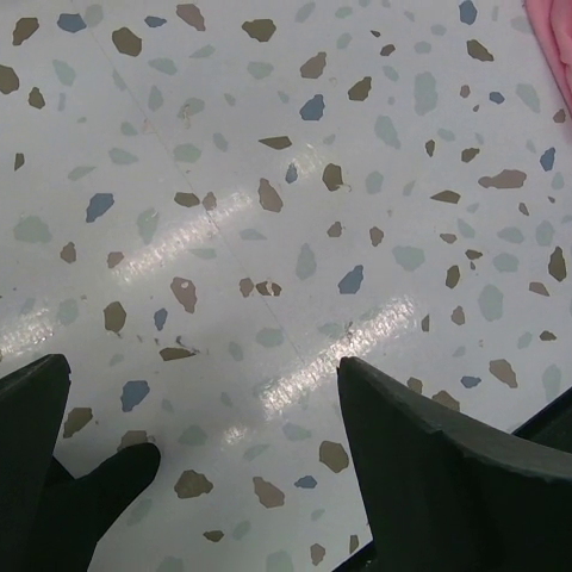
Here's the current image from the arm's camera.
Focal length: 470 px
Projected onto the approach axis, the distance from the fingertips to the pink cloth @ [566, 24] comes to 0.222 m.
To center on the pink cloth, the arm must translate right.
